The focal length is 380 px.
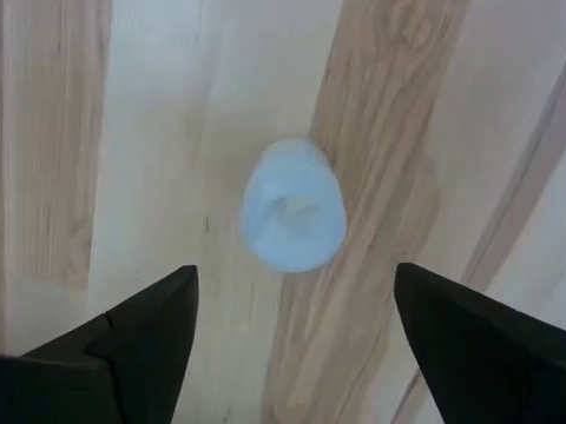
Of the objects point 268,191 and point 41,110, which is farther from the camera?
point 41,110

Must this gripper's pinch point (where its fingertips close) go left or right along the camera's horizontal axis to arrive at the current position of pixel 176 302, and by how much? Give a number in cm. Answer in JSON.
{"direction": "left", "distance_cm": 2.8}

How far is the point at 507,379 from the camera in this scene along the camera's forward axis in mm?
66

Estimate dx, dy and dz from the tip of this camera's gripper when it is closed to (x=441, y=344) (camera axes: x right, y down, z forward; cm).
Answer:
(3.1, 0.9, -2.4)

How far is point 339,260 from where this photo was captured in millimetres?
182

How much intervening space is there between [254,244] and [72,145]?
0.355 feet

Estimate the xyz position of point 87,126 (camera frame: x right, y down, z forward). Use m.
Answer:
(-0.085, -0.037, 0.161)

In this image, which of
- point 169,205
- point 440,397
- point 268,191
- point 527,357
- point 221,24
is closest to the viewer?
point 527,357

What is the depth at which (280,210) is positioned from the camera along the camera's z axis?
10.8cm

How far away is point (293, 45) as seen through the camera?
0.151 metres

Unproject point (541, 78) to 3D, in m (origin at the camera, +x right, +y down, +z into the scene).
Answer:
(0.101, -0.053, 0.155)

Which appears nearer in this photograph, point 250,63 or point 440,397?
point 440,397

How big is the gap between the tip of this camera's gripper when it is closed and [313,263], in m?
0.007

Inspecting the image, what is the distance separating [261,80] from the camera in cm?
15.5

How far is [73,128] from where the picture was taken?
0.161 meters

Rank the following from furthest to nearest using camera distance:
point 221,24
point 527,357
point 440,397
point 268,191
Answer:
1. point 221,24
2. point 268,191
3. point 440,397
4. point 527,357

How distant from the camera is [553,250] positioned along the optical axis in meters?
0.180

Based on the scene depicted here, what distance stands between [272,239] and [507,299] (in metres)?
0.141

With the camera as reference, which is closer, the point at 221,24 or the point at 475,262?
the point at 221,24

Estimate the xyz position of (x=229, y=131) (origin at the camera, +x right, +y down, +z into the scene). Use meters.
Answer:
(-0.023, -0.034, 0.162)

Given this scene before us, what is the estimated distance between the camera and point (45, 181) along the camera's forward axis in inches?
6.66

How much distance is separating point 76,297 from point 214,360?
3.12 inches

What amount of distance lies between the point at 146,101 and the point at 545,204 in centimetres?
17.8

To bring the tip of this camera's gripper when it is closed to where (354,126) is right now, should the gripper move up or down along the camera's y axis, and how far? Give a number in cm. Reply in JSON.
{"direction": "up", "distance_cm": 5.6}

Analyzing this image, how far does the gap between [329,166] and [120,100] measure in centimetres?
9.3

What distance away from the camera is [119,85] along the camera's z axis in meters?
0.156

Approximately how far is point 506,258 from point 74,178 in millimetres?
202
